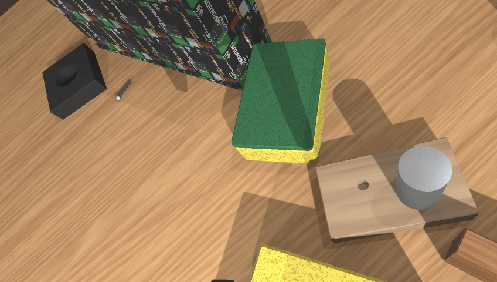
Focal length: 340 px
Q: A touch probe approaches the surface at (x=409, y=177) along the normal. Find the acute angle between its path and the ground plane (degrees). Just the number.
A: 90
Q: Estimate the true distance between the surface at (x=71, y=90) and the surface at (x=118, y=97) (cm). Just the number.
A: 6
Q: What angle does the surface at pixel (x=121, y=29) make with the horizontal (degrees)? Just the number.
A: 90
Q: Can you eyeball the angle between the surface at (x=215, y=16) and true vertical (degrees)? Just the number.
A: 0
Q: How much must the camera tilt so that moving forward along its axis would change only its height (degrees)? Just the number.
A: 32
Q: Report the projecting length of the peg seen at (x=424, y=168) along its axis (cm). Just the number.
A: 4
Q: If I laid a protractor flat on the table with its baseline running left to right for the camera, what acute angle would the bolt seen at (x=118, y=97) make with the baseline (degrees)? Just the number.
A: 56
